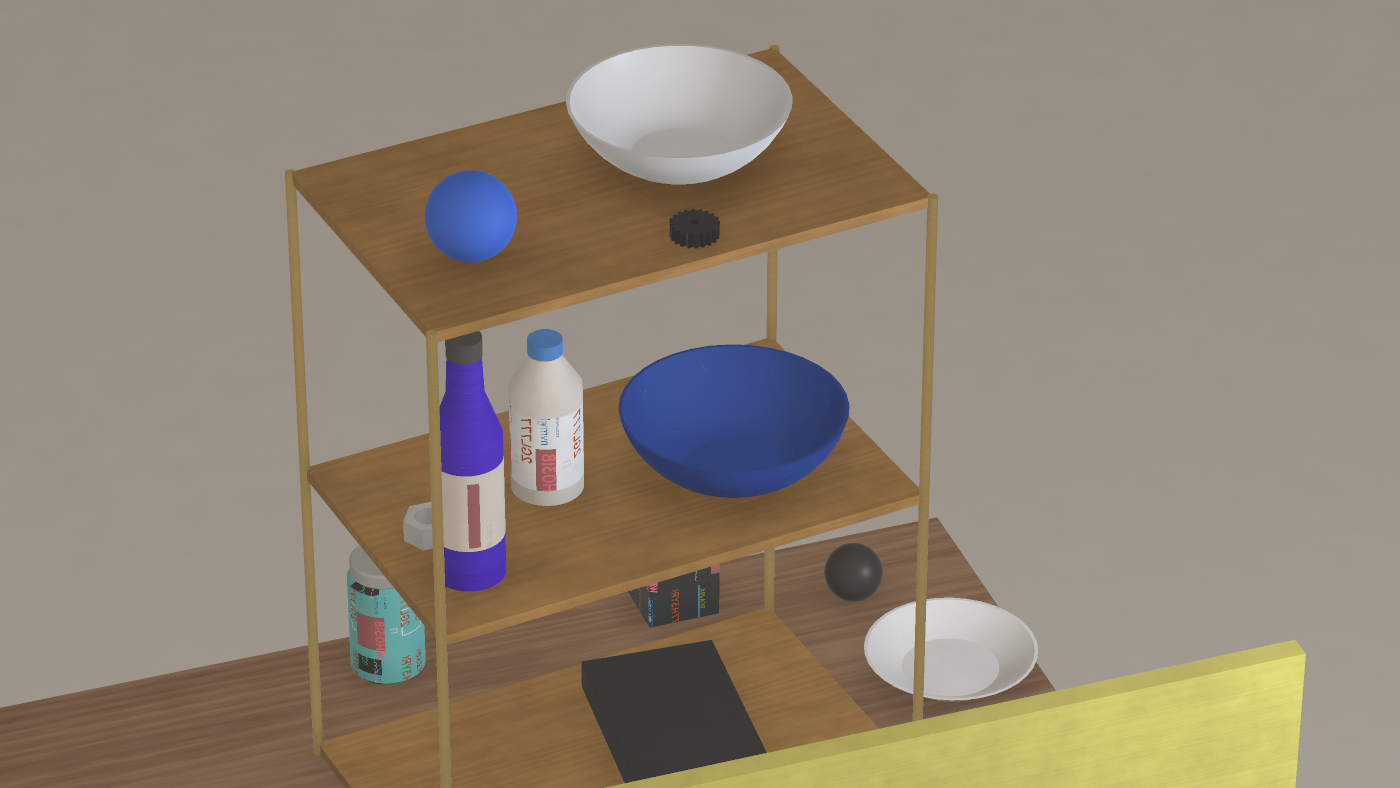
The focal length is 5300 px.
estimated 3D distance, the jar seen at x=381, y=626 to the bottle seen at x=471, y=472:
0.46 m
measured distance the point at x=555, y=410 to the point at x=348, y=547:
2.13 m
the point at x=577, y=276–the bowl seen at x=679, y=111 distance:
0.26 m
the bowl seen at x=679, y=111 depth estimate:
4.43 m
depth to the point at x=645, y=261:
4.25 m
lens-to-bottle seen at x=471, y=472 distance:
4.31 m
the jar seen at x=381, y=626 depth value:
4.74 m
